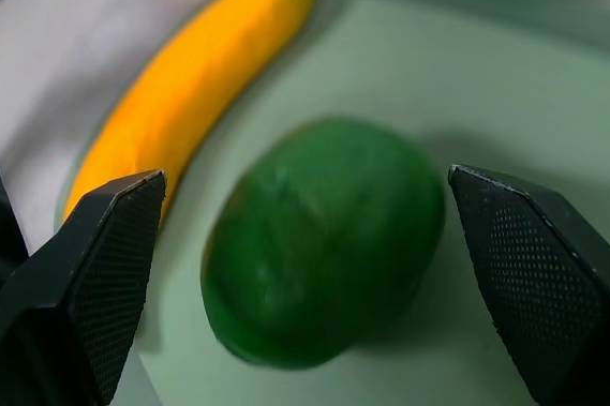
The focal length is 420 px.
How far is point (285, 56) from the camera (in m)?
0.19
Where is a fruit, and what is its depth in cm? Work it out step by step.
Pixel: (324, 237)
Edges: (262, 364), (380, 127)
Size in the image = √((380 - 262)² + (364 - 127)²) = 265 px
Real size ≈ 6.0 cm
Distance from the camera = focal length · real size / size in the image = 420 · 6.0 / 265 = 9.5 cm
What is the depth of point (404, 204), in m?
0.09
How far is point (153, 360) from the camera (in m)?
0.15
